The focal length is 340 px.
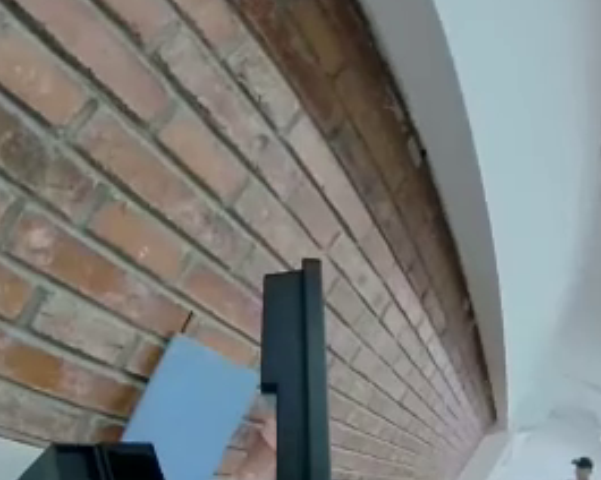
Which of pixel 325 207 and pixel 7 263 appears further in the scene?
pixel 325 207

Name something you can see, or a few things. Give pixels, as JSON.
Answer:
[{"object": "handset", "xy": [295, 410]}]

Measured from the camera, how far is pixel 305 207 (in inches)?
19.50

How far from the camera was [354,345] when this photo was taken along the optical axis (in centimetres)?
65.3

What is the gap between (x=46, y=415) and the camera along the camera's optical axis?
296 millimetres

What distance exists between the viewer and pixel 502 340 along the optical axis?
0.983 metres

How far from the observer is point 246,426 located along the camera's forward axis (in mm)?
497

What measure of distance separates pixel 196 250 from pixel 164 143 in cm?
12.5

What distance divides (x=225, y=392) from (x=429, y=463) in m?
1.409

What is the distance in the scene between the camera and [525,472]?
2.117 metres

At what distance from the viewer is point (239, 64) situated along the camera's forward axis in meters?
0.383

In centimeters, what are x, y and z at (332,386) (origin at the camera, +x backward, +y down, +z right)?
(-63.8, 29.2, 6.5)

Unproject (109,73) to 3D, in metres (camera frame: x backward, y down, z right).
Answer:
(-0.297, -0.166, -0.178)

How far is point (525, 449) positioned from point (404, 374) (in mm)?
2565

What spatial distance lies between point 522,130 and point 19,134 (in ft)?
2.593

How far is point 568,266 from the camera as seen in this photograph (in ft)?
5.233

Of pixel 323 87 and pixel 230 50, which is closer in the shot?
pixel 230 50

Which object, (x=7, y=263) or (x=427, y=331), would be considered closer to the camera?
(x=7, y=263)
